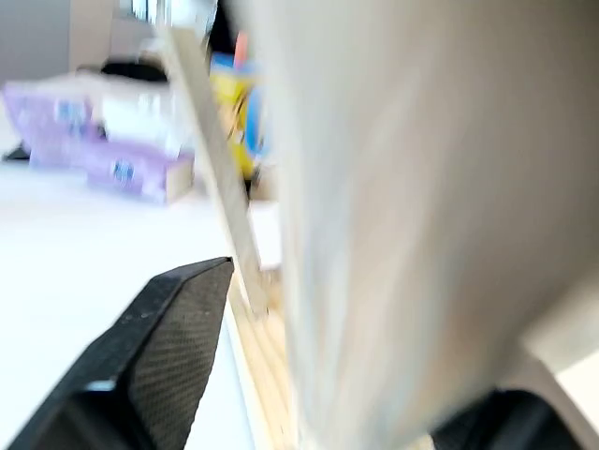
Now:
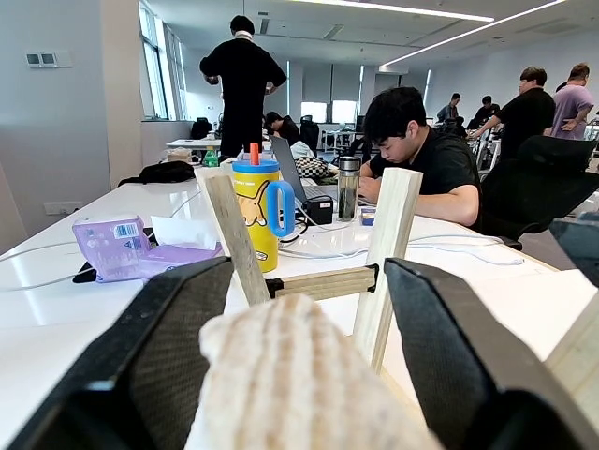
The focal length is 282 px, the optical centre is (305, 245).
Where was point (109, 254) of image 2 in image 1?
[47, 134]
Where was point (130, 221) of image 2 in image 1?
[76, 99]
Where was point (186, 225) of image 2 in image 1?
[145, 119]
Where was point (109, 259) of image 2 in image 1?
[48, 139]
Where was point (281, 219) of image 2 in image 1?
[260, 138]
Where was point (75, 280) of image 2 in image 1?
[8, 157]
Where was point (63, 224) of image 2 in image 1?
[2, 99]
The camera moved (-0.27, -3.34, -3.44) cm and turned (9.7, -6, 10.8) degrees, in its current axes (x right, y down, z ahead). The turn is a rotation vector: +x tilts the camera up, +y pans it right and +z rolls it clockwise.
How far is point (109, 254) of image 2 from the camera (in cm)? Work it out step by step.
In image 1: (47, 134)
Lens distortion: small
Without the rotation = (47, 134) rotated by (-9.7, 6, -10.8) degrees = (94, 234)
Parallax in y = 234 - 254 = -20 px
Pixels from centre = 234 - 245 = -11 px
Depth = (focal length × move down - pixels from centre × move ahead) / parallax = (282 × (-3.34) - (-11) × (-3.44)) / (-20) = (-941.88 - 37.84) / (-20) = -979.72 / (-20) = 49.0 cm
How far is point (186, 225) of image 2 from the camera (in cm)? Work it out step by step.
In image 1: (145, 119)
Lens distortion: small
Without the rotation = (145, 119) rotated by (-9.7, 6, -10.8) degrees = (174, 203)
Parallax in y = 203 - 225 = -22 px
Pixels from centre = 203 - 245 = -42 px
Depth = (focal length × move down - pixels from centre × move ahead) / parallax = (282 × (-3.34) - (-42) × (-3.44)) / (-22) = (-941.88 - 144.48) / (-22) = -1086.36 / (-22) = 49.4 cm
